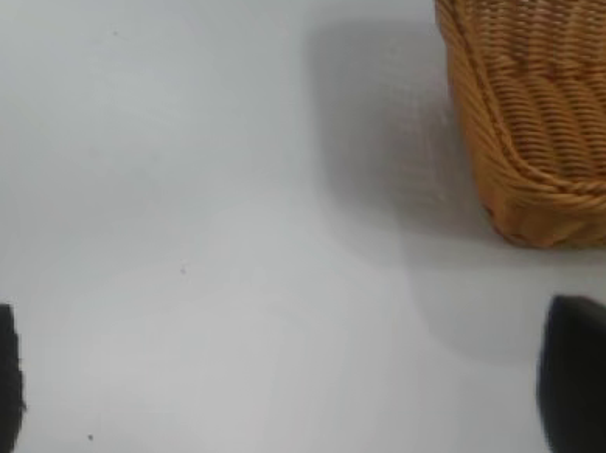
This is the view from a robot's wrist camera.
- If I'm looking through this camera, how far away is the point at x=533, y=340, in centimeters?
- It's roughly 42.3 cm from the lens.
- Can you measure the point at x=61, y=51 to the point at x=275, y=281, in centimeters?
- It's about 21.6 cm.
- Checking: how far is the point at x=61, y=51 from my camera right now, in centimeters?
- 51.0 cm or so.
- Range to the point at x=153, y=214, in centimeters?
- The depth is 44.4 cm.
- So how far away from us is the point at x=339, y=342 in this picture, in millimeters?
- Looks like 411 mm.
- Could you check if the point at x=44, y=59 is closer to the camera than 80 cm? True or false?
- True.
